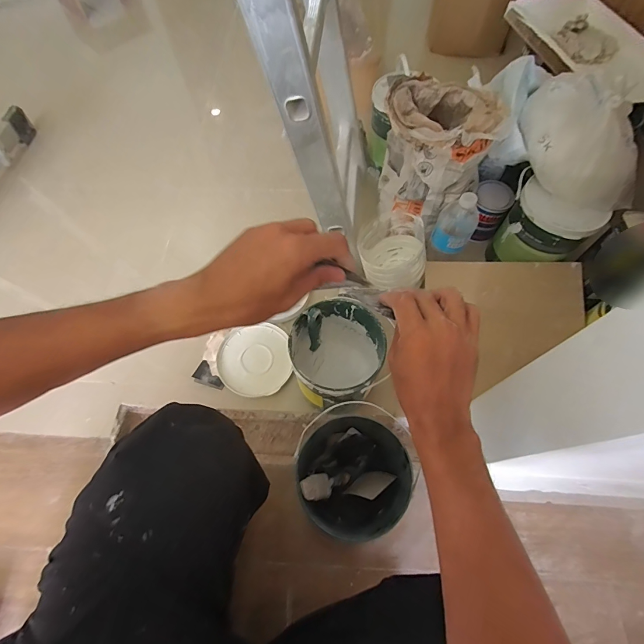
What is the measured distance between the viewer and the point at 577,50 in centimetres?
90.0

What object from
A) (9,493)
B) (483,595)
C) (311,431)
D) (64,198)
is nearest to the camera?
(483,595)

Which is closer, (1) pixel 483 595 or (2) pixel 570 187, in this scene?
(1) pixel 483 595

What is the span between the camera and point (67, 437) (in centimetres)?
77.2

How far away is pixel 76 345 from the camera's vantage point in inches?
9.98

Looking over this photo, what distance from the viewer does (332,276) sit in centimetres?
32.6

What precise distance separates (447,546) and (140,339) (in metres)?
0.286

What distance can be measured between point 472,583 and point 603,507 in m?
0.626

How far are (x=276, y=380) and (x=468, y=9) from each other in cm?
143.8

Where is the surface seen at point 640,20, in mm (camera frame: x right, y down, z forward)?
(860, -813, 955)

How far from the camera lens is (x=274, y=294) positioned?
0.934 ft

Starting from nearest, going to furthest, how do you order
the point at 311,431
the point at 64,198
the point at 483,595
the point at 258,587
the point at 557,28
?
the point at 483,595 < the point at 311,431 < the point at 258,587 < the point at 557,28 < the point at 64,198

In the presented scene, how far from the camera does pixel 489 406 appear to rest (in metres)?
0.525

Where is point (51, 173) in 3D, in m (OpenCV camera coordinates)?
(-0.833, -0.457, 1.089)

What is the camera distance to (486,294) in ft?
2.582

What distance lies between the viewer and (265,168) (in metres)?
1.013

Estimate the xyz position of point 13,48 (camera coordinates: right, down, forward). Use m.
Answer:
(-1.207, -1.070, 1.386)

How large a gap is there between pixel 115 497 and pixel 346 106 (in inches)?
34.65

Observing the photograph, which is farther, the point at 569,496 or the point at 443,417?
the point at 569,496

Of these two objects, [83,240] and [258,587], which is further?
[83,240]

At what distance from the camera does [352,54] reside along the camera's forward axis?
1031 millimetres

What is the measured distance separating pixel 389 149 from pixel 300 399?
619mm

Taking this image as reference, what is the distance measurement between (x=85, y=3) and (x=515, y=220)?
2036mm
